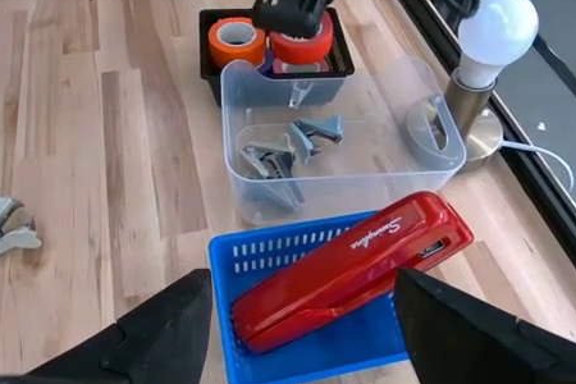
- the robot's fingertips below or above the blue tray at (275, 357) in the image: above
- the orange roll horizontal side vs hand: left
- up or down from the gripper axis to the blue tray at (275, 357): down
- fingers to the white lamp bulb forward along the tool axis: 26 centimeters
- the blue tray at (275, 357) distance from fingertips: 23 centimeters
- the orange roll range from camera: 47 centimeters
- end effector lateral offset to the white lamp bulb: right 17 centimeters
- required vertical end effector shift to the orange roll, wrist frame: up 7 centimeters
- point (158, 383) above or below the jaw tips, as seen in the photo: below
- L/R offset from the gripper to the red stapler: right 4 centimeters
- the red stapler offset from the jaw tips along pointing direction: 14 centimeters
